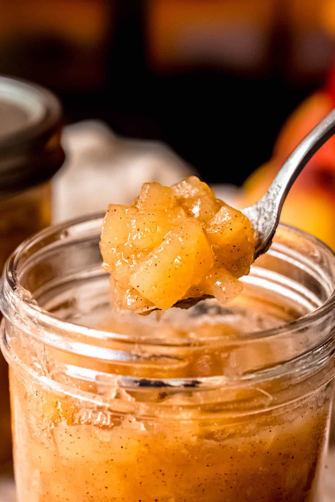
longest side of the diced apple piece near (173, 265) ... 1.9 centimeters
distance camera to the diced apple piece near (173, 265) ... 21.8 centimeters
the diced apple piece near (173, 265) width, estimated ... 1.2 centimeters
